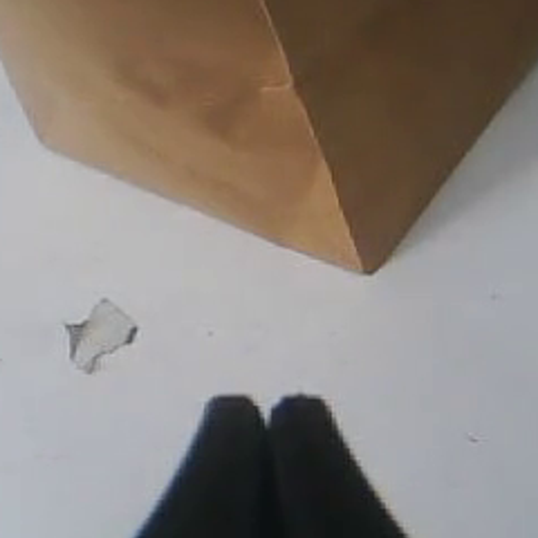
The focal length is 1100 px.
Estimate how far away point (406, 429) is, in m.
0.275
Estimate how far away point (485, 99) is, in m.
0.339
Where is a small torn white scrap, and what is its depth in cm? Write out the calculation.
Location: (106, 332)
Endpoints: (70, 356), (126, 314)
Span in pixels = sqrt((126 - 70)**2 + (356 - 314)**2) = 70 px
Physical span ~ 2.0 cm
Distance = focal length * physical span / span in pixels = 1100 * 2.0 / 70 = 31.4 cm
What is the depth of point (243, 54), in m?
0.262
